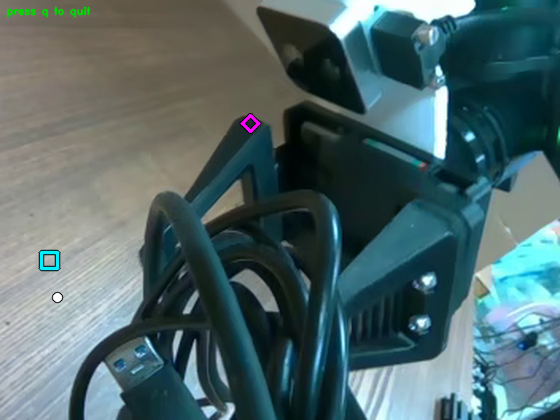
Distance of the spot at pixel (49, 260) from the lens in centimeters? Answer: Looks like 37.8 cm.
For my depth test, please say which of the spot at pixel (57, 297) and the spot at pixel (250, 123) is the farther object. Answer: The spot at pixel (57, 297) is the farther one.
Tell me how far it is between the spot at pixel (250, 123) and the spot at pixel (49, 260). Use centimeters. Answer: Best guess: 23.0 cm.
